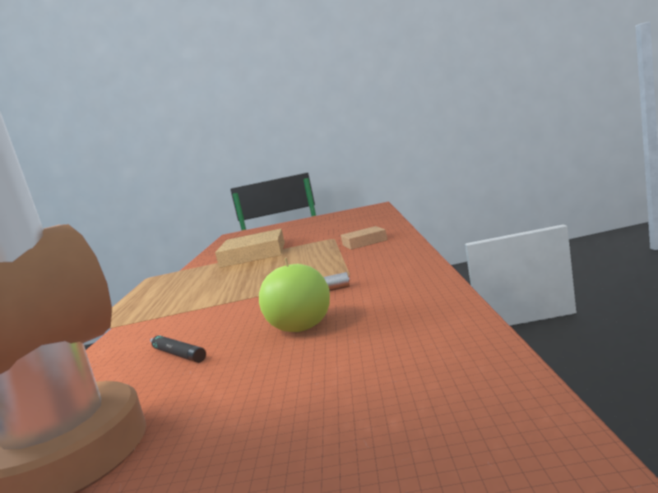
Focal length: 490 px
[request] Estimate how far from the lens the marker near (178, 348) is. I need it in millimetres.
[reply] 536 millimetres
[request] Estimate how far from the lens the box near (363, 237) is. I need it in millimetres.
[reply] 902 millimetres
[request] Estimate how far from the lens pixel (63, 366) is. I need it in millimetres.
[reply] 353 millimetres
[request] Estimate how far from the lens pixel (87, 306) is. I need it in millimetres.
[reply] 356 millimetres
